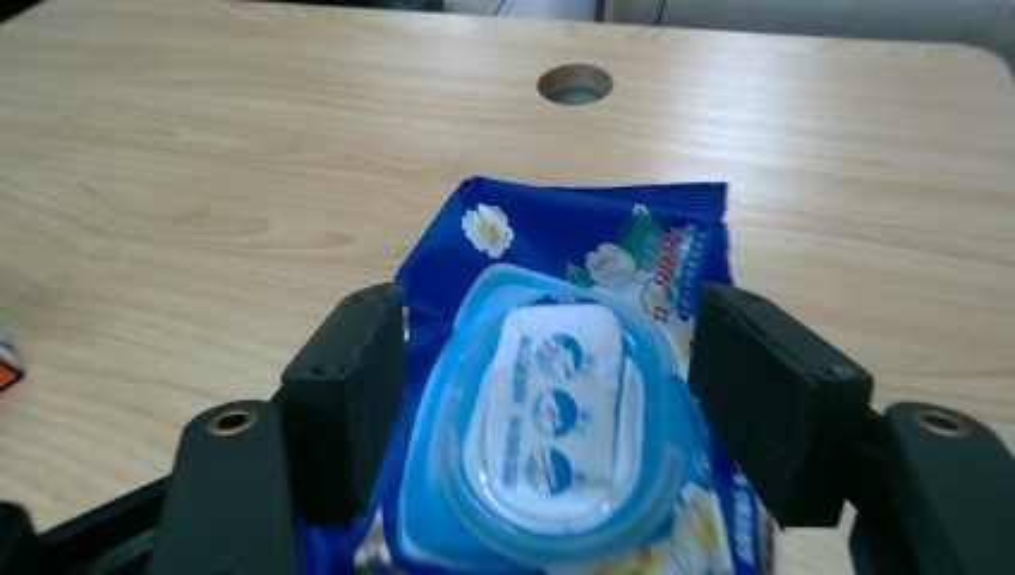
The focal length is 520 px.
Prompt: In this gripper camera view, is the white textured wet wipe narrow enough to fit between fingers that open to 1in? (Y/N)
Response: N

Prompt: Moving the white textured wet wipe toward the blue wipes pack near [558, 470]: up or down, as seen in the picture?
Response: Down

